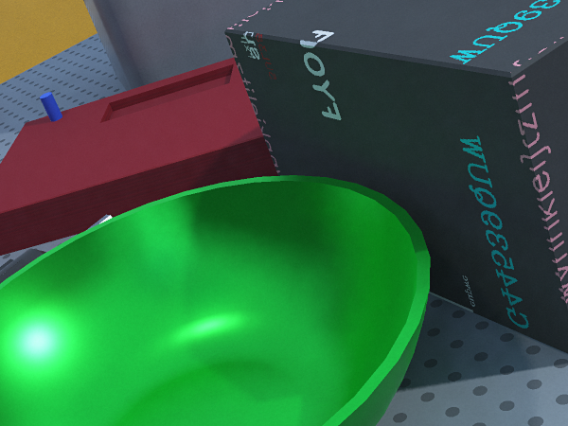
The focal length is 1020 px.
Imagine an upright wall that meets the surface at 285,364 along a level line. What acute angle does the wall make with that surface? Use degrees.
87
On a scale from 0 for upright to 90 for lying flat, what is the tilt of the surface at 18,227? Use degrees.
0
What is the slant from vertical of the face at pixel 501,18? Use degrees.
90
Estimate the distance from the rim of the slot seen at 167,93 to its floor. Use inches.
0.2
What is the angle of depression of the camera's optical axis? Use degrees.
27
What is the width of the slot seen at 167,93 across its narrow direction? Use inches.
0.9
